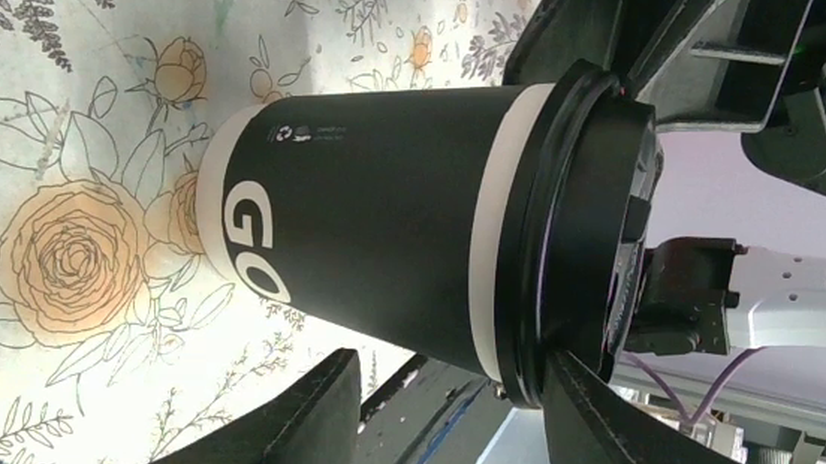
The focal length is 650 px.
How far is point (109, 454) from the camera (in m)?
0.175
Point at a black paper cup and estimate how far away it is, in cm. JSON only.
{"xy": [394, 220], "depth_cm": 14.6}
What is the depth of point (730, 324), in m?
0.463
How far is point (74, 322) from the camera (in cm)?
15.8
